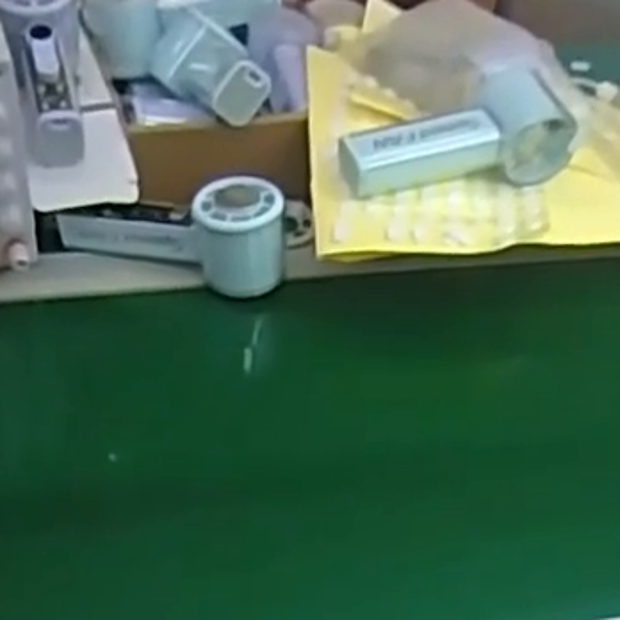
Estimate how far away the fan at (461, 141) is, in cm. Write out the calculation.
Edges: (355, 196), (565, 106)
True span ≈ 15.2 cm
Span in pixels = √((565 − 355)² + (196 − 106)²) = 228 px
Focal length ≈ 1110 px
Distance = focal length × true span ÷ span in pixels = 1110 × 15.2 ÷ 228 = 74.0 cm
